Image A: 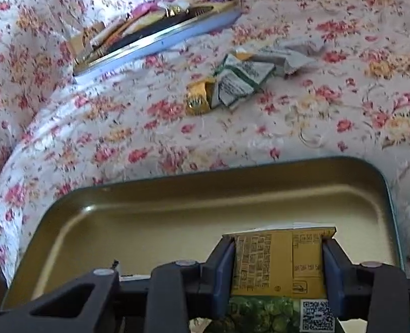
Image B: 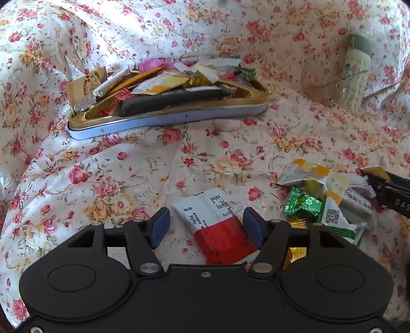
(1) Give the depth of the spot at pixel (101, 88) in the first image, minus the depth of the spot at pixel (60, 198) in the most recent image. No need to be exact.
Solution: 406 mm.
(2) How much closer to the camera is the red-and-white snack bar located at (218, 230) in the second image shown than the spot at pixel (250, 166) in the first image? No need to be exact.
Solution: 152 mm.
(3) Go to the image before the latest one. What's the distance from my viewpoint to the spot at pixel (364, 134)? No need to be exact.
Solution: 288 mm.
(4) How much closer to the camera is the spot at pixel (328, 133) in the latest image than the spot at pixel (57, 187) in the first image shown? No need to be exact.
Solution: 162 mm.
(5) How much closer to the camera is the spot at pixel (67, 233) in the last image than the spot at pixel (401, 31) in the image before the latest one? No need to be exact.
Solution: 232 mm.
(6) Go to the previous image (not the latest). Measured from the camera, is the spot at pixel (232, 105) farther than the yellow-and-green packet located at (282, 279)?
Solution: Yes.
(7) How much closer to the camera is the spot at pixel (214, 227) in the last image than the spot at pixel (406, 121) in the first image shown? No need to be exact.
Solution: 126 mm.
